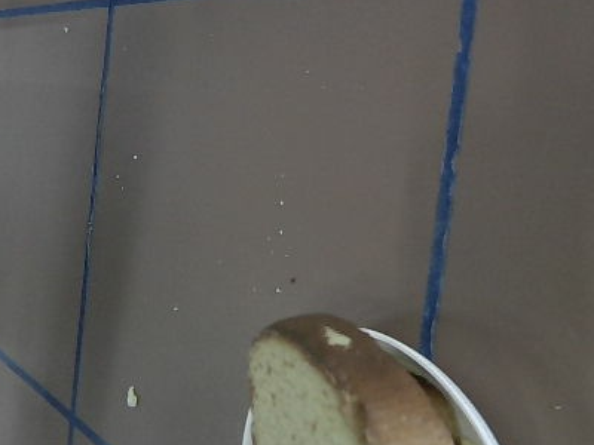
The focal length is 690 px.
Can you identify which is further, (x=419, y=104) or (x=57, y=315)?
(x=57, y=315)

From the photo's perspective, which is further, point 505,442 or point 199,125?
point 199,125

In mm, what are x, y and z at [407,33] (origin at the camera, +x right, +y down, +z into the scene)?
(62, -106, 374)

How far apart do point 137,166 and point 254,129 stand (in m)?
0.164

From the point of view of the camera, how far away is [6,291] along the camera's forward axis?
2.723 feet

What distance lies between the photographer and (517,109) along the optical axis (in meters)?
0.324

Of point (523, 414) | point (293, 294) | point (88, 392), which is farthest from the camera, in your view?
point (88, 392)

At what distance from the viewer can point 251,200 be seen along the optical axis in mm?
481

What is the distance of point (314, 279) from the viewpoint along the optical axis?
43.3 cm

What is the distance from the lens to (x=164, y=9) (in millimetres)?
566

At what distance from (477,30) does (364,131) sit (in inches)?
3.58

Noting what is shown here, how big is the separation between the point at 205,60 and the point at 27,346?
1.400 ft

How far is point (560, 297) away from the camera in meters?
0.310

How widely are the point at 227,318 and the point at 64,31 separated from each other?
39.2 centimetres

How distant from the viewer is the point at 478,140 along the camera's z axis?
1.118 feet

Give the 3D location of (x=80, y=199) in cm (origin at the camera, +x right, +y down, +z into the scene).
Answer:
(-21.0, -2.3, 68.2)

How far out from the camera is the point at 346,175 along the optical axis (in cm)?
41.1
